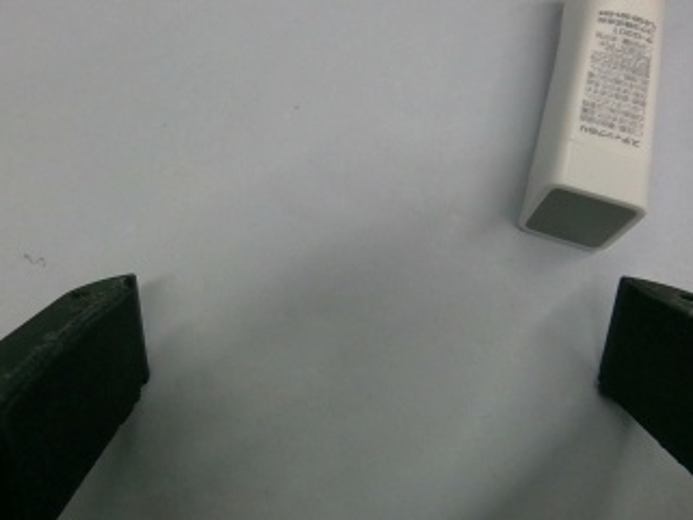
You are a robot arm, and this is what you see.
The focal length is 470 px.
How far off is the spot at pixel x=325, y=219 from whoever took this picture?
Depth: 11.6 centimeters.
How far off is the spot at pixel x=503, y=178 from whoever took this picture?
Depth: 12.2 centimeters.
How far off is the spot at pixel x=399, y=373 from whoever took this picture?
Depth: 10.1 centimeters.
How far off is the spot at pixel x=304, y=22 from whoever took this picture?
Depth: 14.7 centimeters.
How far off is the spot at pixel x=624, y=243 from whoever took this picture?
Depth: 11.5 centimeters.
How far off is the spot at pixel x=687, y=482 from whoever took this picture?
Depth: 8.3 centimeters.
